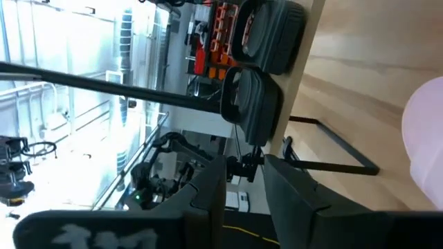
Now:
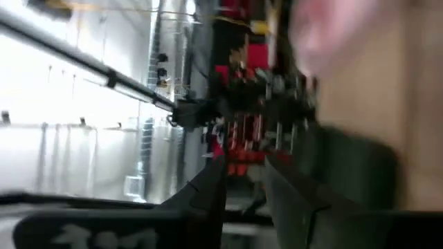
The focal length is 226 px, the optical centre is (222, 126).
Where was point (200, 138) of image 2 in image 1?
[184, 40]
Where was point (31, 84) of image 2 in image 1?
out of view
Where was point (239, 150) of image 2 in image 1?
[222, 53]
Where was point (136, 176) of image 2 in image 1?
[115, 71]
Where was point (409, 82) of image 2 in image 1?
out of view
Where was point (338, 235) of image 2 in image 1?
on the gripper
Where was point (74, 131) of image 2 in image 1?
[39, 11]
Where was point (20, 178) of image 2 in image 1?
out of view
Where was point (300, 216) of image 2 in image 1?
on the gripper
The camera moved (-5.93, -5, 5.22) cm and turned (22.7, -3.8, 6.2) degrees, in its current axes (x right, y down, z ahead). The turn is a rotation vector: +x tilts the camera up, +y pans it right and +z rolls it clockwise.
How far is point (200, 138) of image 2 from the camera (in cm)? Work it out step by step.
Match in image 1: (184, 40)
Lens distortion: small
Without the rotation = (184, 40) rotated by (-22.7, 3.8, -6.2) degrees = (198, 137)
Shift in x = 198 - 200 = -2 px, too small to triangulate
Depth by eye ≈ 516.6 cm
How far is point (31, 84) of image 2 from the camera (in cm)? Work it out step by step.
Match in image 1: out of view, so can't triangulate
Depth by eye ≈ 242.1 cm
